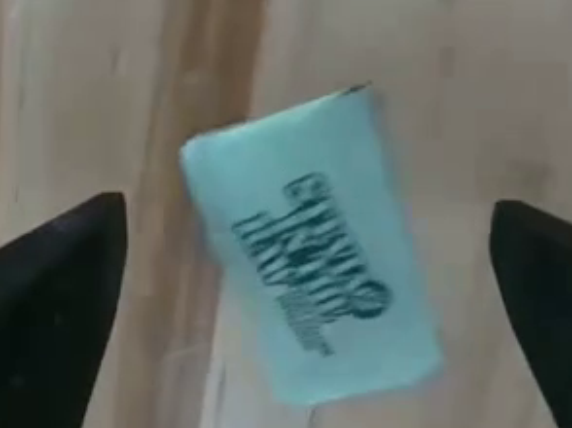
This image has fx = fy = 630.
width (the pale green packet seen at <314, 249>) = 4 cm
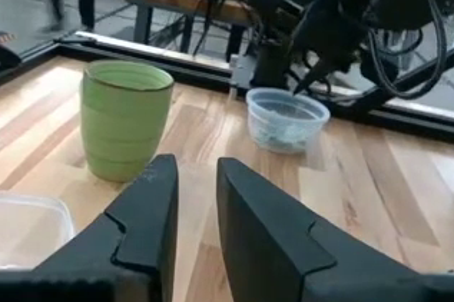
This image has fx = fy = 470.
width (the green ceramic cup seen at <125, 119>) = 9 cm
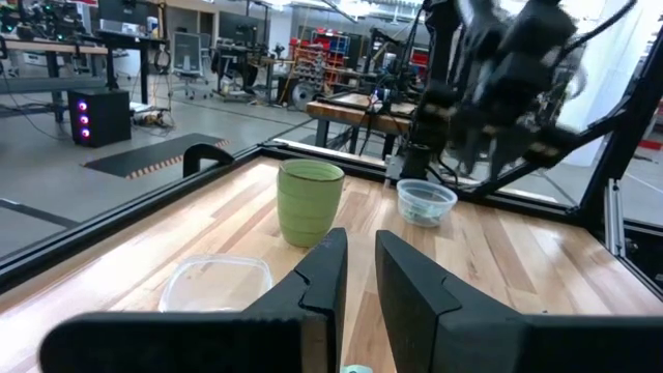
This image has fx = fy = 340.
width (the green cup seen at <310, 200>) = 9 cm
